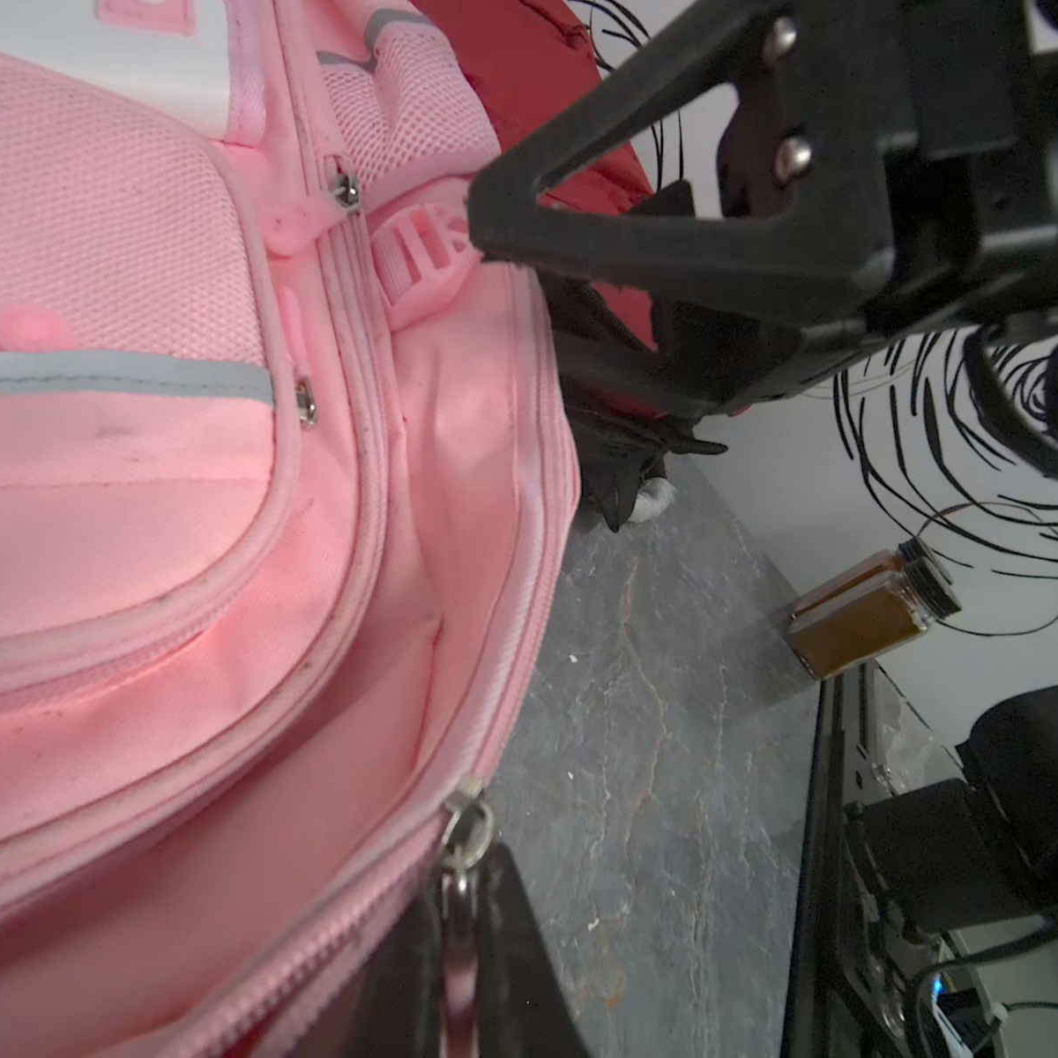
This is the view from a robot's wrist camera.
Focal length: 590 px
To drop the spice jar out of the shot soonest, which way should the camera pan, left or right?
Answer:
left
Would a person facing the camera need to reach to their right to get the spice jar?
Answer:
no
